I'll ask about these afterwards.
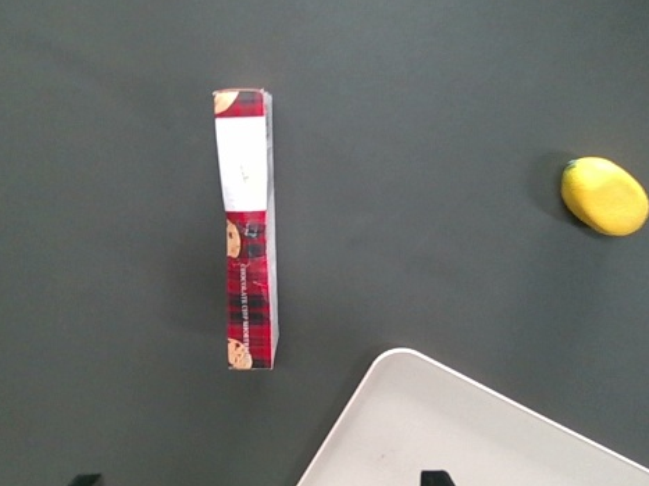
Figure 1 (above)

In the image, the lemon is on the right.
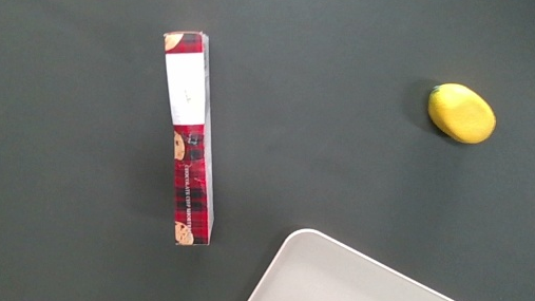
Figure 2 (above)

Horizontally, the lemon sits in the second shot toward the right.
